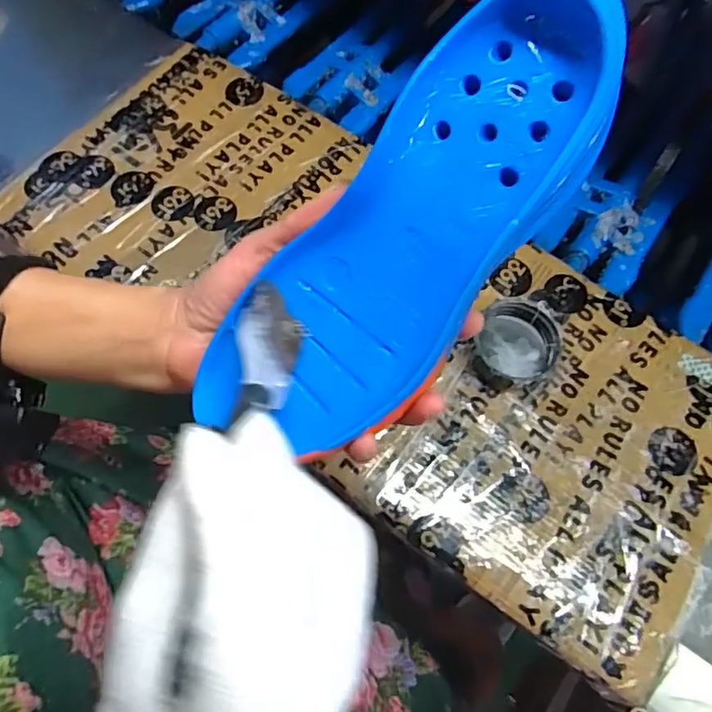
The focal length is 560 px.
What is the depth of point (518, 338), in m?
0.39
